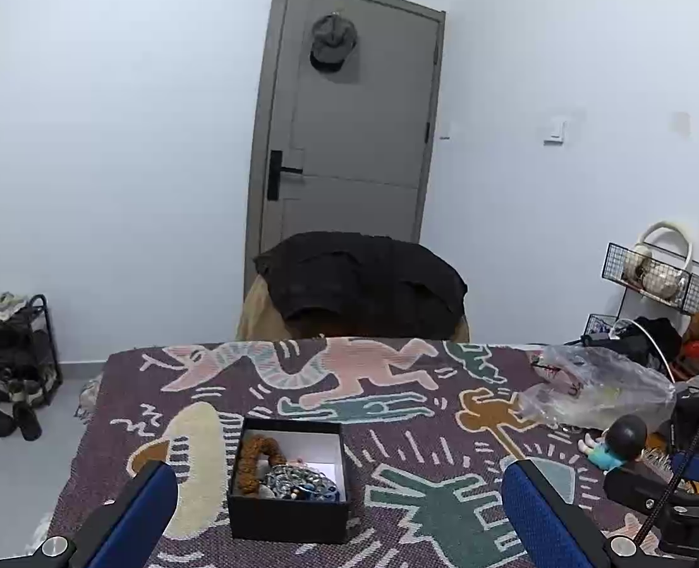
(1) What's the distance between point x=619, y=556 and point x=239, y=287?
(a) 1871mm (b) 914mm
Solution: a
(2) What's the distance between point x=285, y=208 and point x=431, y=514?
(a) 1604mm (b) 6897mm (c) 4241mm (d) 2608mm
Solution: a
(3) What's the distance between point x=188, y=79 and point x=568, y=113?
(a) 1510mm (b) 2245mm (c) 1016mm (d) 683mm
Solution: a
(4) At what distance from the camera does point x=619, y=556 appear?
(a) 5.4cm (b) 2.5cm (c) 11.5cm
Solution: a
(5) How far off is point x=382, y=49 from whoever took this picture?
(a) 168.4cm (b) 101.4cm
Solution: a
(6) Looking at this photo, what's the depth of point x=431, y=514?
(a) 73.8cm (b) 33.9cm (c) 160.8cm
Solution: b
